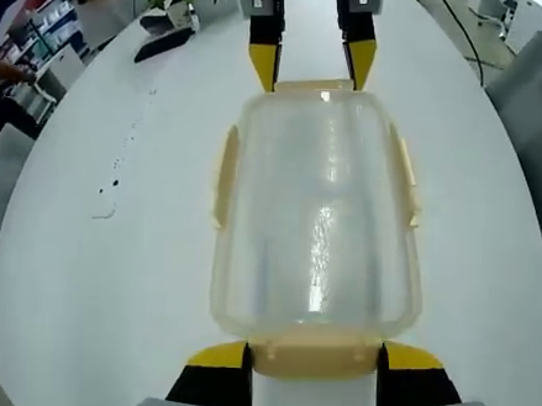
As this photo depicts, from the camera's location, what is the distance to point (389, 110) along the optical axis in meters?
0.303

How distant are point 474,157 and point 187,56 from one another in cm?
57.0

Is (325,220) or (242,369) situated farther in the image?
(325,220)

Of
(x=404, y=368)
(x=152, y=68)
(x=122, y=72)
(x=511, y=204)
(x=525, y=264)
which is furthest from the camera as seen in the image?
(x=122, y=72)

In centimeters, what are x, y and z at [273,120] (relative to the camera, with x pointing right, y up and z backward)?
(0.0, 6.4, -19.6)

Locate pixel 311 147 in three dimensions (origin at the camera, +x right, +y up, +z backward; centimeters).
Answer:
(3.0, 4.2, -19.1)

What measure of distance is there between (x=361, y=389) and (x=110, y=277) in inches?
12.27

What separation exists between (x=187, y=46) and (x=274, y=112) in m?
0.497

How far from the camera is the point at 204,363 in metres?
0.083

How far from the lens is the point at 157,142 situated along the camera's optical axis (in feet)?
1.205

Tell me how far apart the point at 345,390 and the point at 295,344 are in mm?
133

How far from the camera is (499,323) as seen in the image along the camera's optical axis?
160 mm

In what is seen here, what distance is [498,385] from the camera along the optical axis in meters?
0.131

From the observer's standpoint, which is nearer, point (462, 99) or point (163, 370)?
point (163, 370)

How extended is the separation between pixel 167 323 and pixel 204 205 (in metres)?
0.137

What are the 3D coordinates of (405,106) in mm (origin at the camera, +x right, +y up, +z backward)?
(175, 135, -302)

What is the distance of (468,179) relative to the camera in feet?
0.777

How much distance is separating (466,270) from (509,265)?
0.060 metres

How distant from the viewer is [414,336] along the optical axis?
0.601ft

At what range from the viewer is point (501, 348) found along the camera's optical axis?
0.484 ft

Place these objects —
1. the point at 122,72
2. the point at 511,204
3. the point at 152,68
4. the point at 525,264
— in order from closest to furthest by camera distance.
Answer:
the point at 525,264, the point at 511,204, the point at 152,68, the point at 122,72

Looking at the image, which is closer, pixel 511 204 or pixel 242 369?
pixel 242 369

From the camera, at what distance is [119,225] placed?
313 millimetres
